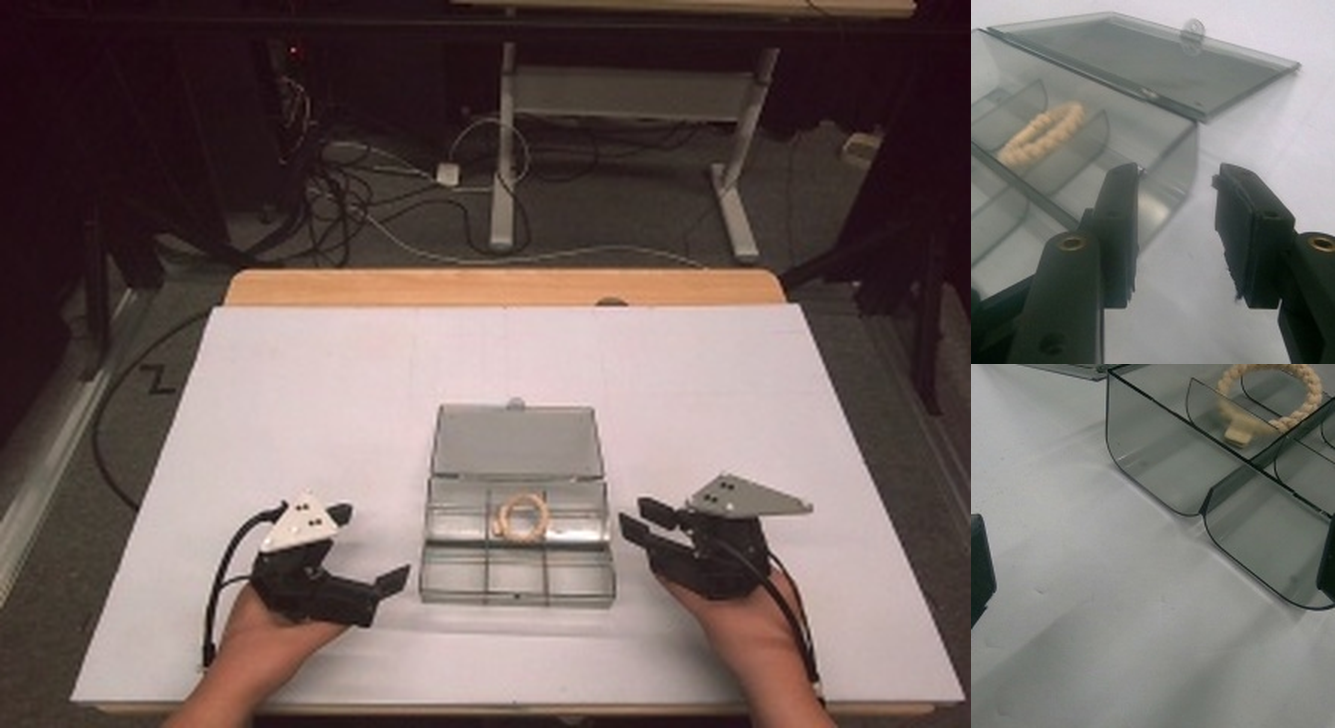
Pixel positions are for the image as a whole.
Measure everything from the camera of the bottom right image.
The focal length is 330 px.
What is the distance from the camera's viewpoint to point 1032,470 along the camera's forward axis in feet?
0.502

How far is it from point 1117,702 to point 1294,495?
87 mm

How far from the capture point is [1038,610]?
0.378 feet

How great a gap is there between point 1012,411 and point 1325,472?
0.177 m

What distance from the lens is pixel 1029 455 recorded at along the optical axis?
159mm

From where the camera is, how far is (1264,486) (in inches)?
4.49

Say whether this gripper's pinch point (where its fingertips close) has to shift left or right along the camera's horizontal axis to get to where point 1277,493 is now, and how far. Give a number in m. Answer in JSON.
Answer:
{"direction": "right", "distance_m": 0.042}

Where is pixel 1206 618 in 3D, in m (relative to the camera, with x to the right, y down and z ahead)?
(0.020, 0.027, 0.126)

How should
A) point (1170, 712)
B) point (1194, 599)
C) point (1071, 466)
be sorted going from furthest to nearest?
point (1071, 466) > point (1194, 599) > point (1170, 712)

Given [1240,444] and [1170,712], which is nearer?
[1170,712]

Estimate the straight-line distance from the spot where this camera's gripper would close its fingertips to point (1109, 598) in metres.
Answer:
0.033

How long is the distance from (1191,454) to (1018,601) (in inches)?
3.28

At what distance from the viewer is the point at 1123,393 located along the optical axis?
0.427 ft

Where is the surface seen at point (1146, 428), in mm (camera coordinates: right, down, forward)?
(-3, -47, 133)

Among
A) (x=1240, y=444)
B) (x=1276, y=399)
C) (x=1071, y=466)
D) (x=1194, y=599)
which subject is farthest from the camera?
(x=1276, y=399)

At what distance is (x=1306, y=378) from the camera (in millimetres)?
187

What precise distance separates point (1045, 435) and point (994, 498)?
0.159 feet

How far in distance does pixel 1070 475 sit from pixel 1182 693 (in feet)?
0.351

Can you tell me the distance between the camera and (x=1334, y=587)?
80 millimetres

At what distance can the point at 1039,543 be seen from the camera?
0.430ft

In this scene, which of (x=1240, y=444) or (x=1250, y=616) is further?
(x=1240, y=444)

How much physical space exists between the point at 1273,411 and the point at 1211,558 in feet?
0.440

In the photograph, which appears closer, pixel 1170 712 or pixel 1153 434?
pixel 1170 712

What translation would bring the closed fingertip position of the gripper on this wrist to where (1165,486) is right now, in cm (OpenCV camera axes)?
(0.5, -2.2, 3.9)

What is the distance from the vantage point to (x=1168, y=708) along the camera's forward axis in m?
0.105

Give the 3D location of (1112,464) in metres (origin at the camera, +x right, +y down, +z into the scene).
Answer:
(-0.020, -0.041, 0.165)

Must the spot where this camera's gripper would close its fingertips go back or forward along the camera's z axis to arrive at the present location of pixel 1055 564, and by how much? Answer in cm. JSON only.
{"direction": "forward", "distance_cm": 1.9}
